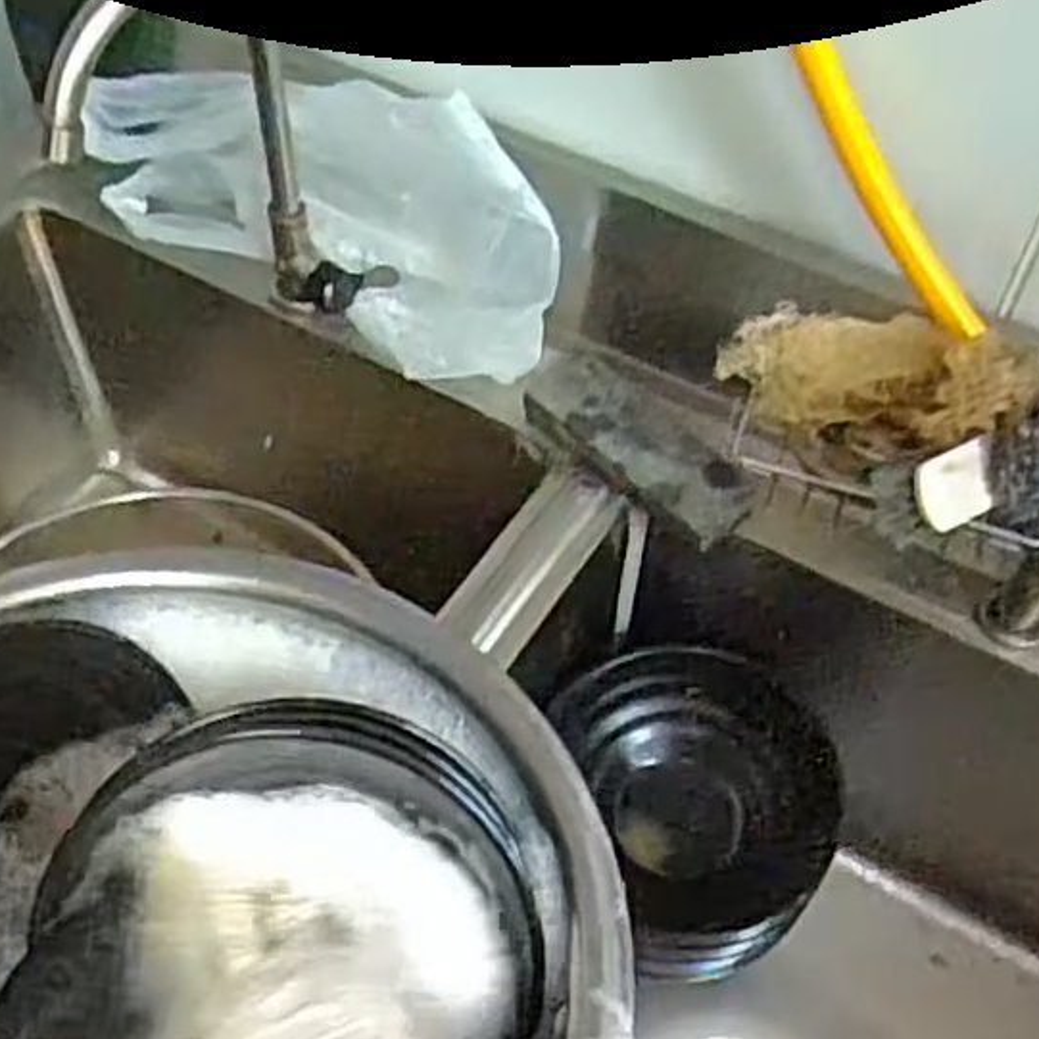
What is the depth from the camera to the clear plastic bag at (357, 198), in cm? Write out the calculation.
Opposite edges: (99, 194), (561, 254)
Physical size across the view ≈ 30.2 cm
Apparent size = √((561 - 99)² + (254 - 194)²) = 466 px
Focal length ≈ 1250 px
Distance from the camera = focal length · physical size / apparent size = 1250 · 30.2 / 466 = 81.0 cm
